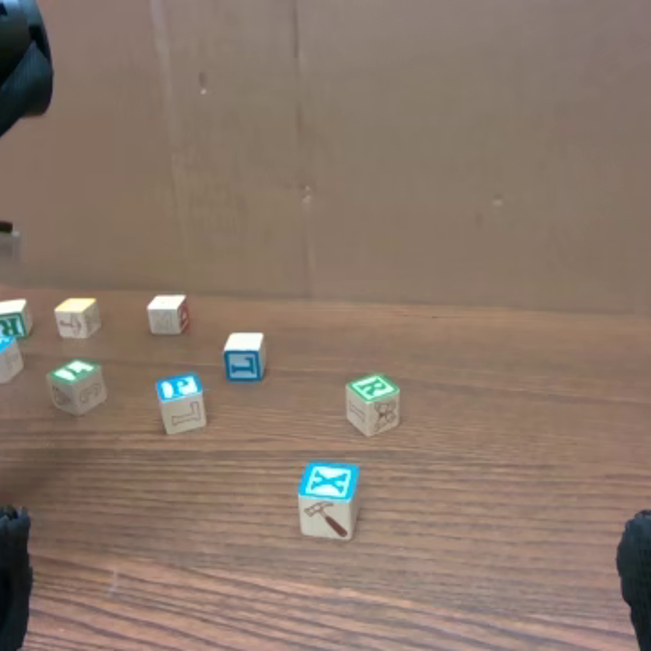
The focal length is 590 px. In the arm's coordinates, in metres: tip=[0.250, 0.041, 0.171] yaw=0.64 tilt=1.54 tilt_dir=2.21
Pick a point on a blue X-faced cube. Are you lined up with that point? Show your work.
Blue X-faced cube: at (246, 342)
Where the gripper would land if lowered straight down: below the picture
Gap right in the picture ≈ -0.085 m
Gap up in the picture ≈ 0.364 m
Picture right, in the arm's axes = (cos(yaw), sin(yaw)) = (cos(0.64), sin(0.64)) = (0.802, 0.597)
Picture up, in the arm's axes = (-sin(yaw), cos(yaw)) = (-0.597, 0.802)
Move = gap right × picture right + gap up × picture up = -0.085 × (0.802, 0.597) + 0.364 × (-0.597, 0.802) = (-0.285, 0.241) m
Target = tip + move = (0.250, 0.041) + (-0.285, 0.241) = (-0.035, 0.282) m
Distance to move = √((-0.285)² + 0.241²) = 0.373 m
Lined up (within 0.02 m)? 0.373 ≥ 0.02, so no
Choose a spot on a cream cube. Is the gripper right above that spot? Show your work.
Cream cube: at (78, 389)
Where the gripper would land if lowered straight down: below the picture
Gap right in the picture ≈ -0.209 m
Gap up in the picture ≈ 0.312 m
Picture right, in the arm's axes = (cos(yaw), sin(yaw)) = (cos(0.64), sin(0.64)) = (0.802, 0.597)
Picture up, in the arm's axes = (-sin(yaw), cos(yaw)) = (-0.597, 0.802)
Move = gap right × picture right + gap up × picture up = -0.209 × (0.802, 0.597) + 0.312 × (-0.597, 0.802) = (-0.354, 0.125) m
Target = tip + move = (0.250, 0.041) + (-0.354, 0.125) = (-0.104, 0.166) m
Distance to move = √((-0.354)² + 0.125²) = 0.375 m
Lined up (within 0.02 m)? 0.375 ≥ 0.02, so no
